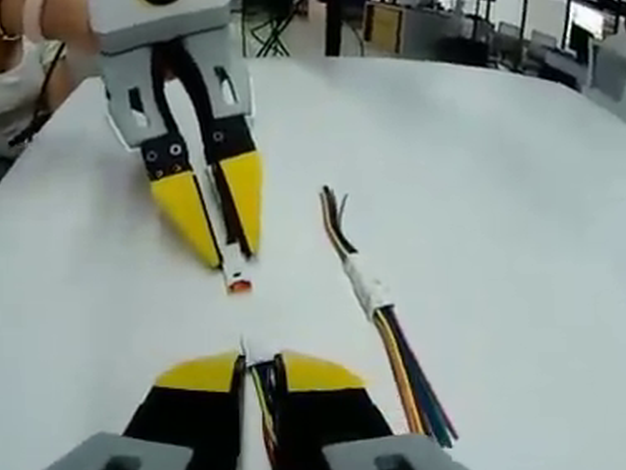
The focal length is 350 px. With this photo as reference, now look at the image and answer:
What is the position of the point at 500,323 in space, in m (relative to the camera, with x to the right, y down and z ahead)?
(0.093, 0.044, 0.151)

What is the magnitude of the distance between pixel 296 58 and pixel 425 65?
0.258 metres

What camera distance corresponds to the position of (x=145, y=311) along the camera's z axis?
13.9 centimetres

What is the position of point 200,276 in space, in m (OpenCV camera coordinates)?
(-0.053, 0.020, 0.160)

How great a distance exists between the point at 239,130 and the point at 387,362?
12.8 centimetres

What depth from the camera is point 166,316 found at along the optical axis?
139 mm

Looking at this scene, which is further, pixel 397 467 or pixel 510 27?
pixel 510 27

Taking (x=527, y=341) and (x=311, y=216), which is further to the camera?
(x=311, y=216)

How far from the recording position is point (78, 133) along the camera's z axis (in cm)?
27.2

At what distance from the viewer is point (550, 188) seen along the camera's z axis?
0.263 m

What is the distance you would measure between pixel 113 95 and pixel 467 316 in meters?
0.209

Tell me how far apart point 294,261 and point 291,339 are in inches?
1.80

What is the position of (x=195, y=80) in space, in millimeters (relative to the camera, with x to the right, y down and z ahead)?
(-63, -85, 172)

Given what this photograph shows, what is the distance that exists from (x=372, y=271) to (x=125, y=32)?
6.82 inches

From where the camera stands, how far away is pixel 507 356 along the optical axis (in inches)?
5.39

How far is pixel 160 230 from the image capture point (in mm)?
182

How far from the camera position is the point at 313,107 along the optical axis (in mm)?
350

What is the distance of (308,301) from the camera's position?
0.156m

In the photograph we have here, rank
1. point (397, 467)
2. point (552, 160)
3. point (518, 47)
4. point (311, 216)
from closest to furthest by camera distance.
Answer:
1. point (397, 467)
2. point (311, 216)
3. point (552, 160)
4. point (518, 47)

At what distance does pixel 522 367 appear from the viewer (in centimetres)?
13.2

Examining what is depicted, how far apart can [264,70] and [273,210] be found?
340mm

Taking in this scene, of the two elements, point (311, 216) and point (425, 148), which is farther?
point (425, 148)

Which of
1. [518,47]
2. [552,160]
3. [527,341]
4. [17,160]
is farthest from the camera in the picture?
[518,47]
